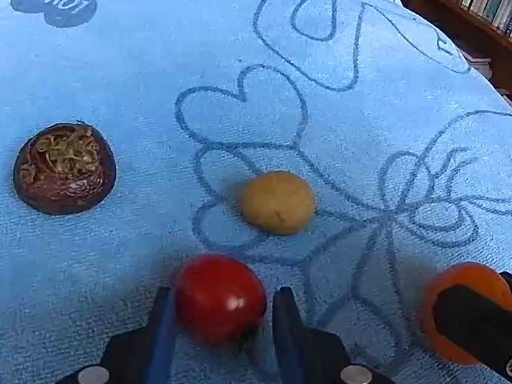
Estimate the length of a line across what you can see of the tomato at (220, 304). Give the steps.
Physical span ≈ 2.7 cm
Opposite edges: (217, 254), (224, 344)
Span in pixels = √((224 − 217)² + (344 − 254)²) = 90 px
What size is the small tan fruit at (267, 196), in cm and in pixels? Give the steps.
Physical span ≈ 2.8 cm
Opposite edges: (243, 186), (311, 216)
Span in pixels = √((311 − 243)² + (216 − 186)²) = 74 px
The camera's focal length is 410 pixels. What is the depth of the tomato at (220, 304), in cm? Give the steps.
Depth = focal length × physical span ÷ span in pixels = 410 × 2.7 ÷ 90 = 12.3 cm
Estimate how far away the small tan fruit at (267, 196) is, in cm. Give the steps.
Depth = focal length × physical span ÷ span in pixels = 410 × 2.8 ÷ 74 = 15.5 cm
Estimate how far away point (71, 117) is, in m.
0.177
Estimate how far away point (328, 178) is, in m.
0.183
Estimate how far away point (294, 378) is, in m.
0.087
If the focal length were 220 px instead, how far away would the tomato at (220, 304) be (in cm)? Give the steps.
Depth = focal length × physical span ÷ span in pixels = 220 × 2.7 ÷ 90 = 6.6 cm
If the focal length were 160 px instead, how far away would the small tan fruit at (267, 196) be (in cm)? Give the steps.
Depth = focal length × physical span ÷ span in pixels = 160 × 2.8 ÷ 74 = 6.1 cm
